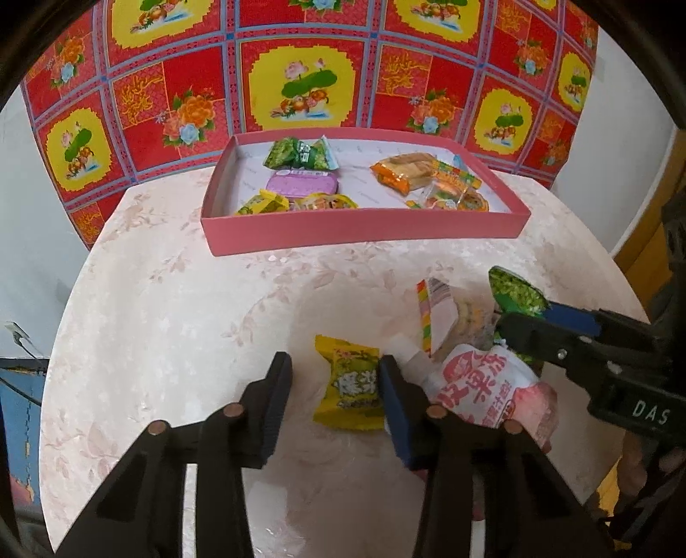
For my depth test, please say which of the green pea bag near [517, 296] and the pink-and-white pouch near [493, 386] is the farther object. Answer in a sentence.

It's the green pea bag.

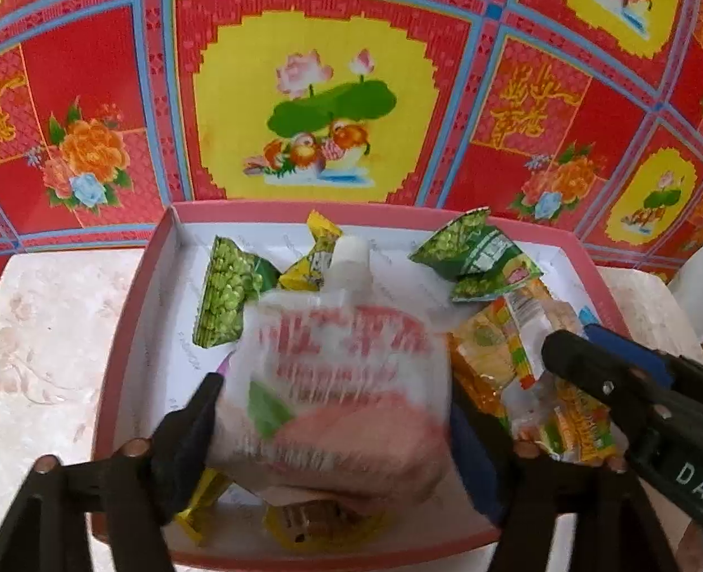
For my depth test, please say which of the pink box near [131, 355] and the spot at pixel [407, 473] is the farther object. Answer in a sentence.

It's the pink box near [131, 355].

